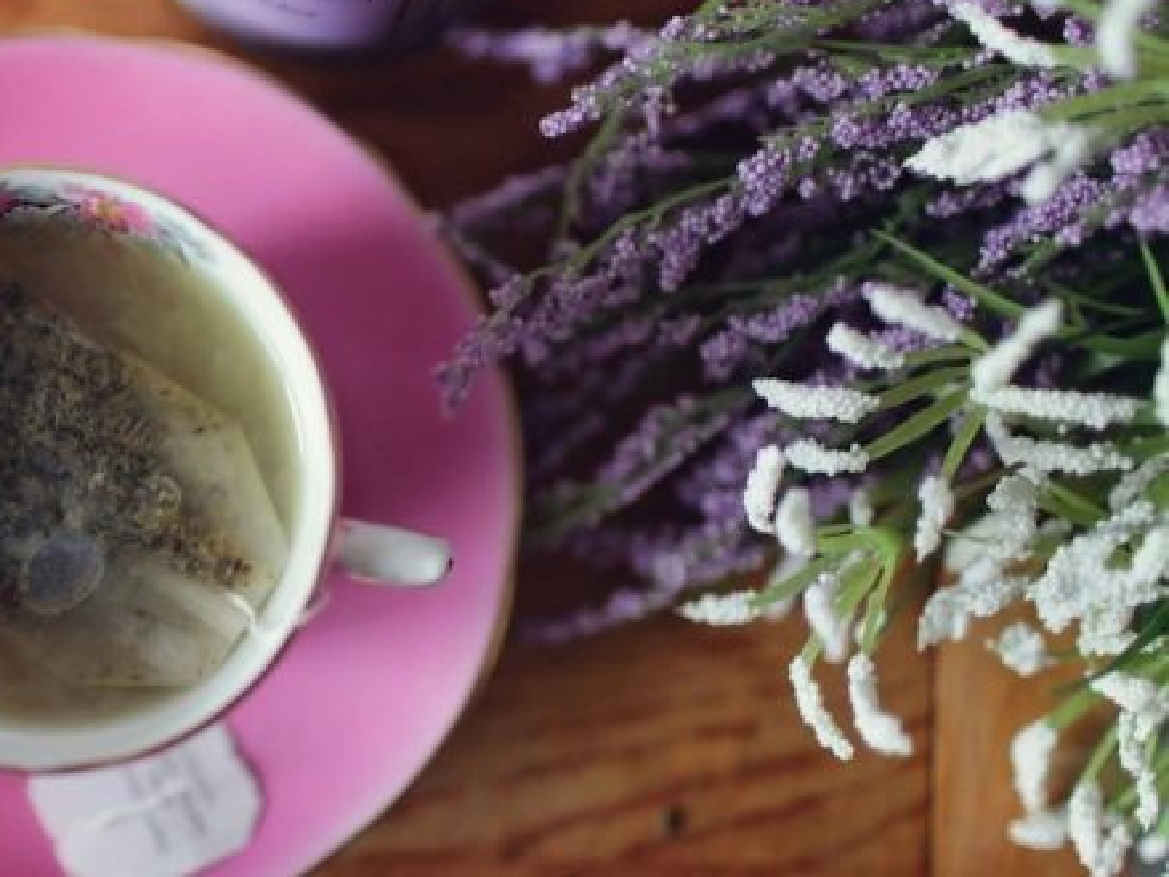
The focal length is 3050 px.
range to the white flower at <989, 147>: 14.6 inches
the tea bag at <73, 498> camera range: 19.0 inches
the white flower at <989, 147> tip-to-tip length: 0.8 inches
